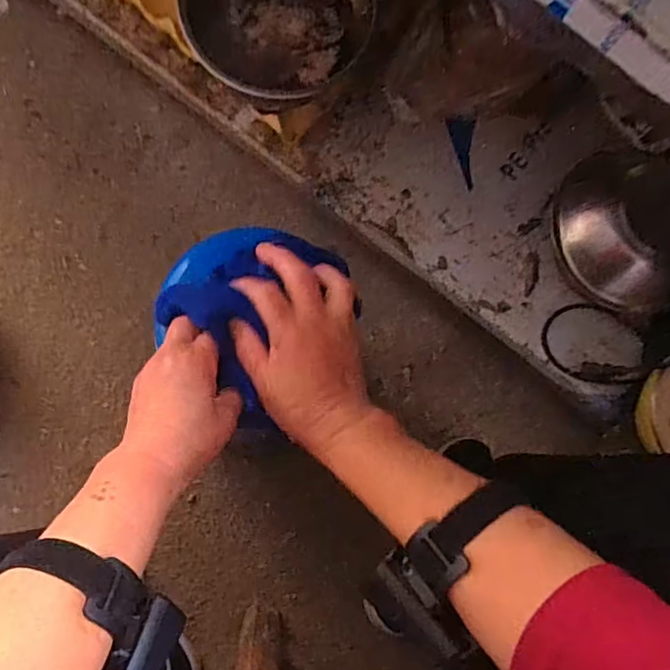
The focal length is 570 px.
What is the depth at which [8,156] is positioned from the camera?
2.221 ft

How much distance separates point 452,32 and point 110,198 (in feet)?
1.357

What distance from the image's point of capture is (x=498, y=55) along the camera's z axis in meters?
0.654

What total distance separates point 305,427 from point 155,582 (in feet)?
1.191

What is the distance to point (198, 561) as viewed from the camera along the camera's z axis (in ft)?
2.062

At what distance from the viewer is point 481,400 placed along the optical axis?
2.329 feet

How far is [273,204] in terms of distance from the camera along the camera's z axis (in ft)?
2.382

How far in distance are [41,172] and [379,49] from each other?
408 mm

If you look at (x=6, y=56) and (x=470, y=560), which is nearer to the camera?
(x=470, y=560)

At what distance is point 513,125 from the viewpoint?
27.33 inches

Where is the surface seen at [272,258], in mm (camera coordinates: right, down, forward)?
(-47, -53, 421)

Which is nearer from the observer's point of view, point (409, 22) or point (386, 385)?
point (409, 22)

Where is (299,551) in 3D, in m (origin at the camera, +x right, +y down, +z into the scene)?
(-0.042, 0.257, 0.647)

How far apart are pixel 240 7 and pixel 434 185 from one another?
0.263 metres

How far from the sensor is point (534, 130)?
2.323ft

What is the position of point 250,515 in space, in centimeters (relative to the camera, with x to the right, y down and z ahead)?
(-10.1, 21.6, 65.0)

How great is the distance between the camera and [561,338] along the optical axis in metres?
0.671

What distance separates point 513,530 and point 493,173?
1.591ft

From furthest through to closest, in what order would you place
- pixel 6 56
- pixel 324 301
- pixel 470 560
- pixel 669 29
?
1. pixel 6 56
2. pixel 324 301
3. pixel 669 29
4. pixel 470 560

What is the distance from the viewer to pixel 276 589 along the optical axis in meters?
0.629

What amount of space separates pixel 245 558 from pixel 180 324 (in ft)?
1.170

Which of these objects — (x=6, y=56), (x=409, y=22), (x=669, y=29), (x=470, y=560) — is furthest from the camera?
(x=6, y=56)

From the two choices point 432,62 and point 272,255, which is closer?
point 272,255
